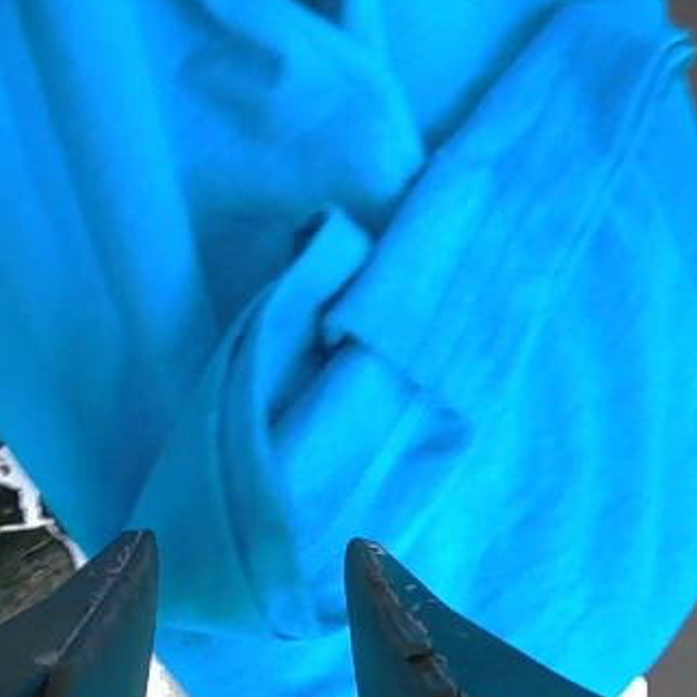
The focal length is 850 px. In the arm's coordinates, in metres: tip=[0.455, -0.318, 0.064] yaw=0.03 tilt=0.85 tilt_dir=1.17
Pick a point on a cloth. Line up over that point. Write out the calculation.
Cloth: pixel (306, 234)
Going straight down, the gripper lands at: (235, 547)
Gap right in the image: about 0.022 m
Gap up in the image: about 0.060 m
Image right, in the arm's axes = (cos(yaw), sin(yaw)) = (cos(0.03), sin(0.03)) = (1.000, 0.030)
Image up, in the arm's axes = (-sin(yaw), cos(yaw)) = (-0.030, 1.000)
Move = gap right * image right + gap up * image up = 0.022 * (1.000, 0.030) + 0.060 * (-0.030, 1.000) = (0.020, 0.061) m
New position = tip + move = (0.455, -0.318) + (0.020, 0.061) = (0.475, -0.257) m
Distance to move = sqrt(0.020^2 + 0.061^2) = 0.064 m
Lined up to begin with (within 0.02 m)? 0.064 >= 0.02, so no
